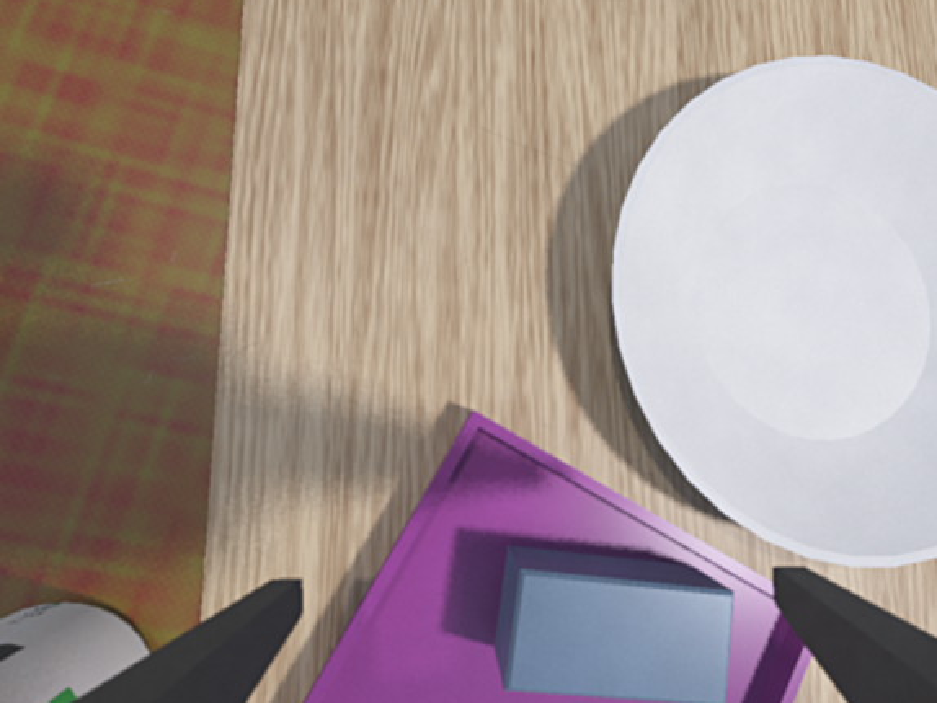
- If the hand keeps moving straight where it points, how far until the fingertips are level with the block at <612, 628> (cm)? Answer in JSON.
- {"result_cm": 2.9}
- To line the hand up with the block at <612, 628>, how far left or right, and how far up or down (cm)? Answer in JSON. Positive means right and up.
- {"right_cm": 2.1, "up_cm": -2.5}
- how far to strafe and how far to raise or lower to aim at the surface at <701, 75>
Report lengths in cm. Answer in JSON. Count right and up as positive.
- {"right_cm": 6.3, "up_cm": 14.9}
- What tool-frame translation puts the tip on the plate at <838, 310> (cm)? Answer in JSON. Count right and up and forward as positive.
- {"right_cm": 11.0, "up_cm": 6.1, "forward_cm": 8.3}
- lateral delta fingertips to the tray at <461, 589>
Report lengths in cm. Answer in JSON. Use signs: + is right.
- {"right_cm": -2.2}
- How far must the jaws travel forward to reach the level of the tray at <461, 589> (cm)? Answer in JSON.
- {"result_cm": 4.9}
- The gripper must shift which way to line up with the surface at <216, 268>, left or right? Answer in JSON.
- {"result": "left"}
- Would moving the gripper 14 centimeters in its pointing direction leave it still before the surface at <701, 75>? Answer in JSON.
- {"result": false}
